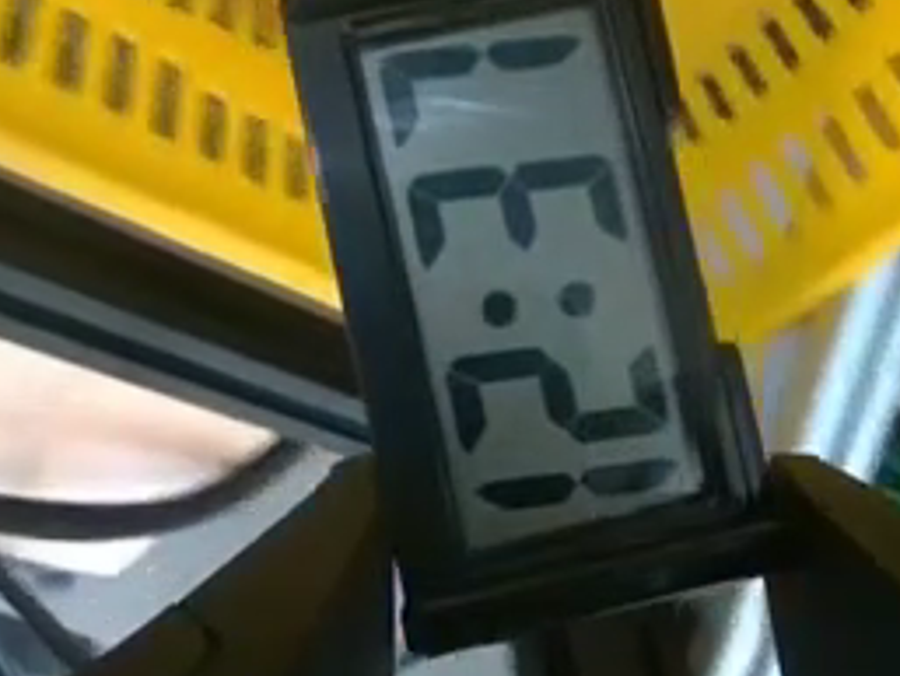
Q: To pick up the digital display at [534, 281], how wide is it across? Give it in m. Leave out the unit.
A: 0.020
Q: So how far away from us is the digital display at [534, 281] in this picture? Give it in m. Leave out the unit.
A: 0.096
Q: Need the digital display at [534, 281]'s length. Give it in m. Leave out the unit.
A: 0.043
